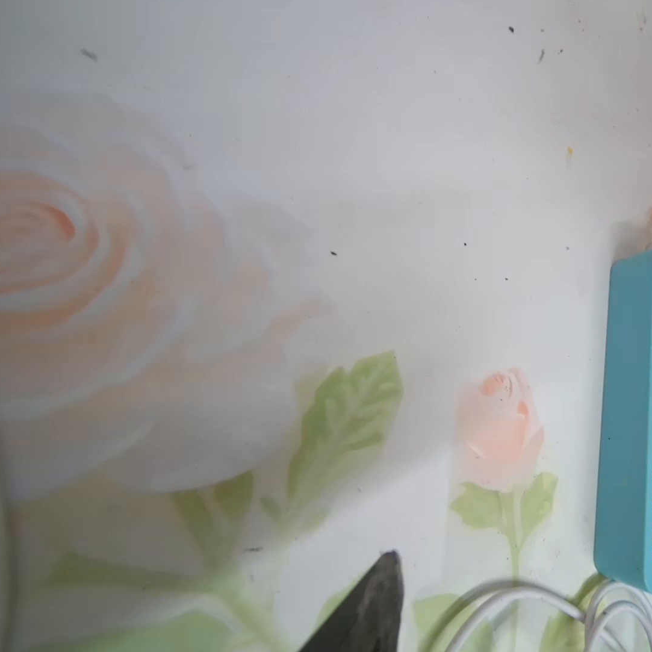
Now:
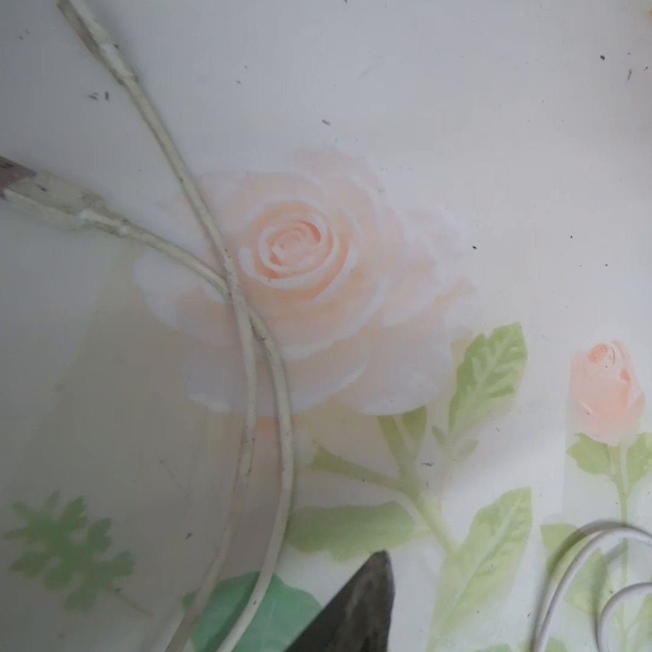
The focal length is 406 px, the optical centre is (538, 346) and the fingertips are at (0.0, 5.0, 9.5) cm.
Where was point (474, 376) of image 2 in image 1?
[327, 424]
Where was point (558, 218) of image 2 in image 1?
[448, 220]
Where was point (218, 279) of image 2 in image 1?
out of view
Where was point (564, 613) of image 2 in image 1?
out of view
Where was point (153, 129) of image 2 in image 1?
out of view
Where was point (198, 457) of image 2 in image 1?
out of view
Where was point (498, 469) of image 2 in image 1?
[357, 541]
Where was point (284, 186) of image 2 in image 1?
[8, 148]
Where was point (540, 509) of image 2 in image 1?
[413, 581]
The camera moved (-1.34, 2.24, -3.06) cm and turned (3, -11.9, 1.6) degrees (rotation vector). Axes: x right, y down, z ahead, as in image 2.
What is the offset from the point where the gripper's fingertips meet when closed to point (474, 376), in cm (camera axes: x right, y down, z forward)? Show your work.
Same point in image 1: (327, 424)
Lens distortion: small
Corrected for the turn = (327, 424) rotated by (-3, 11.9, -1.6) degrees = (426, 444)
Shift in y = 444 − 376 = 68 px
Pixels from centre = 444 − 346 = 98 px
Depth = (focal length × move down − pixels from centre × move ahead) ÷ shift = (406 × 2.24 − 98 × (-3.06)) ÷ 68 = (909.44 − (-299.88)) ÷ 68 = 1209.32 ÷ 68 = 17.8 cm
Right of the camera = (x − centre x) × depth ÷ focal length = (474 − 538) × 17.8 ÷ 406 = -2.8 cm
Down from the camera = (y − centre y) × depth ÷ focal length = (376 − 346) × 17.8 ÷ 406 = 1.3 cm
From the fingertips = (right, down, depth) − fingertips = (-2.8, 1.3, 17.8) − (0.0, 5.0, 9.5) = (-2.8, -3.7, 8.3) cm
Between the fingers? no
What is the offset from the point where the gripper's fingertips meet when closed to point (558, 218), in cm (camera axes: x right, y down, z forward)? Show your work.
Same point in image 1: (448, 220)
Lens distortion: small
Corrected for the turn = (448, 220) rotated by (-3, 11.9, -1.6) degrees = (531, 247)
Shift in y = 247 − 218 = 29 px
Pixels from centre = 247 − 346 = -99 px
Depth = (focal length × move down − pixels from centre × move ahead) ÷ shift = (406 × 2.24 − (-99) × (-3.06)) ÷ 29 = (909.44 − 302.94) ÷ 29 = 606.5 ÷ 29 = 20.9 cm
Right of the camera ≈ 1.0 cm
Down from the camera ≈ -6.2 cm
From the fingertips = (right, down, depth) − fingertips = (1.0, -6.2, 20.9) − (0.0, 5.0, 9.5) = (1.0, -11.2, 11.4) cm
Between the fingers? no
